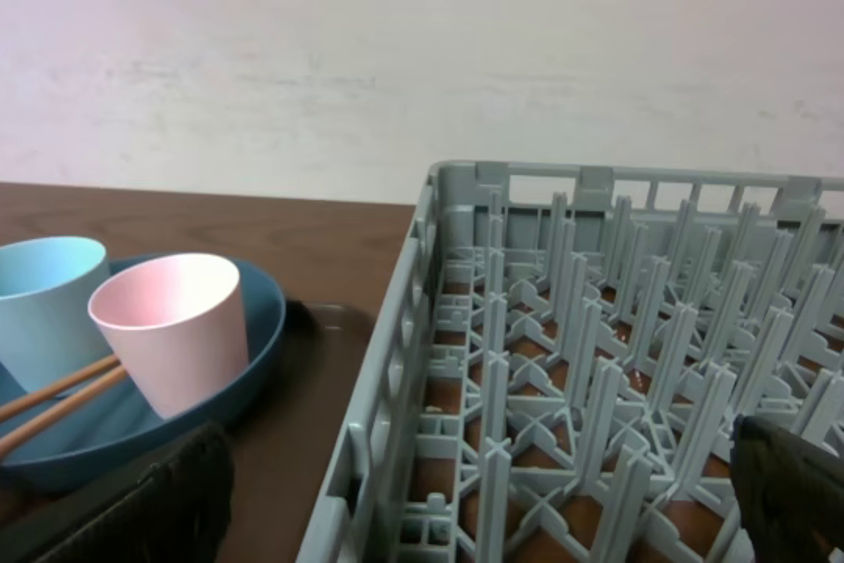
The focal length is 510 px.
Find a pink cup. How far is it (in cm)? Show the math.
Pixel: (168, 305)
Opposite edges: (144, 263), (226, 385)
Size in the image = sqrt((226 - 144)^2 + (385 - 263)^2) = 147 px
Actual size ≈ 8.9 cm
Distance = focal length * actual size / size in the image = 510 * 8.9 / 147 = 30.9 cm
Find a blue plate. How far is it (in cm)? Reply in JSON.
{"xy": [60, 463], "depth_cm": 23.4}
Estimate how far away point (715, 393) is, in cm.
24.6
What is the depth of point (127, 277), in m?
0.292
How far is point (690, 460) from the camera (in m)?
0.271
